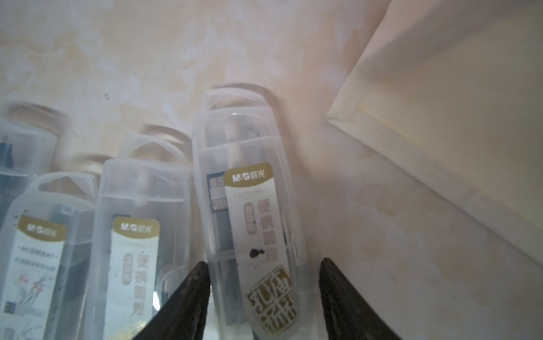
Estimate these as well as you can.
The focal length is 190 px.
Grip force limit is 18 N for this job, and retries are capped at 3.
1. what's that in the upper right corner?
It's a flat, plain beige piece that looks like folded paper or fabric.
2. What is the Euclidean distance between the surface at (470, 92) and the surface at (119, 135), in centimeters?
19 centimetres
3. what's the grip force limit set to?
The grip force limit is 18 N.
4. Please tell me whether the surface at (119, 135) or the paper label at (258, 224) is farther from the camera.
the surface at (119, 135)
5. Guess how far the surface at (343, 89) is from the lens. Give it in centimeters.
10 centimetres
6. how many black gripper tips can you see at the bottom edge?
There are two black gripper tips.
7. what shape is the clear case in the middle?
long, narrow rectangular box
